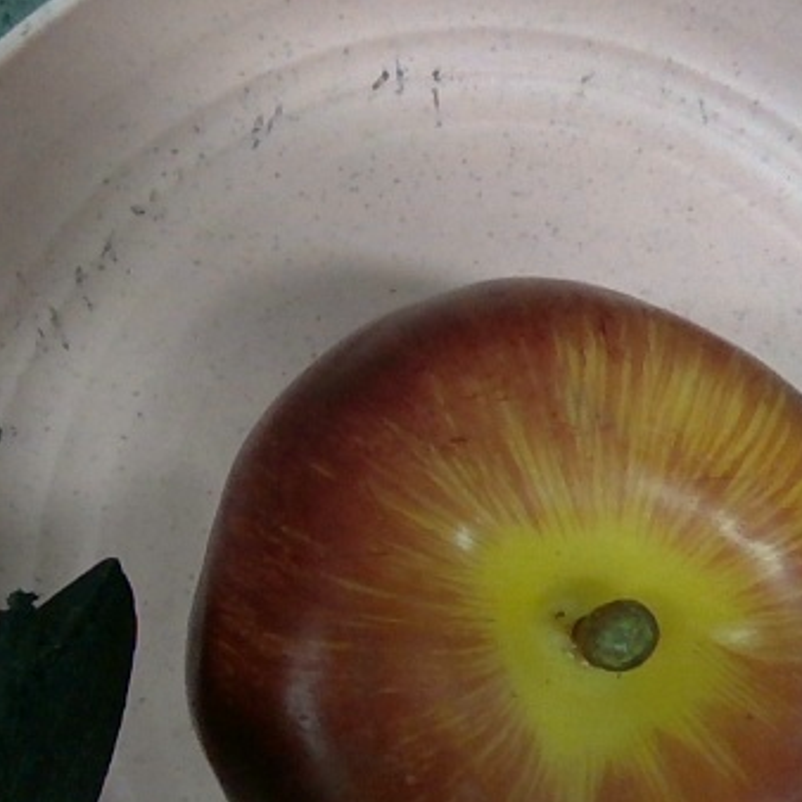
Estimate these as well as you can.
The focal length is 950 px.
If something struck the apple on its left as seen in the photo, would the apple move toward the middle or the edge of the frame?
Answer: the edge
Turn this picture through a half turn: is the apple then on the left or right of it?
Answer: left
